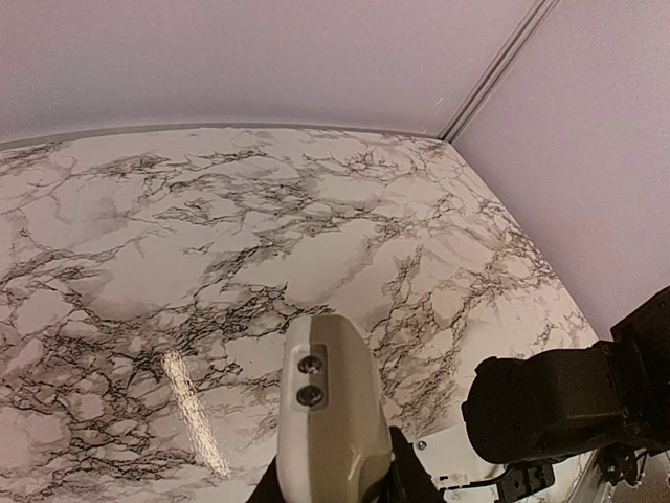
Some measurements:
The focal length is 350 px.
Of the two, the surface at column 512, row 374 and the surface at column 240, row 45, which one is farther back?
surface at column 240, row 45
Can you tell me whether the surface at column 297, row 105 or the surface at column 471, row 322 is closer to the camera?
surface at column 471, row 322
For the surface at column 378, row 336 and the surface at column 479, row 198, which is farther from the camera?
surface at column 479, row 198
